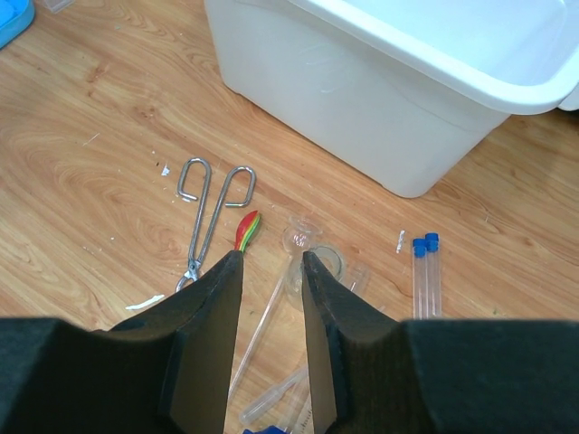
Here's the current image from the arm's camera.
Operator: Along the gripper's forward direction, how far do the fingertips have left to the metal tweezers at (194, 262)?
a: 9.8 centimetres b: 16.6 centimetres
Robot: a
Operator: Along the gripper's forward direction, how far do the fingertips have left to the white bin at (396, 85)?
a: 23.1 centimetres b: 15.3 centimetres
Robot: b
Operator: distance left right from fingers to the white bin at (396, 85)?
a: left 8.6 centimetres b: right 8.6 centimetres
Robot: b
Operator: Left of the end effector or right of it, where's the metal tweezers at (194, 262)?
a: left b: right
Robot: a
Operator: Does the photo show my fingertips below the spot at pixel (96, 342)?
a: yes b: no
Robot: b
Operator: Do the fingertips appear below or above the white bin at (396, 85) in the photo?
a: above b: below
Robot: b
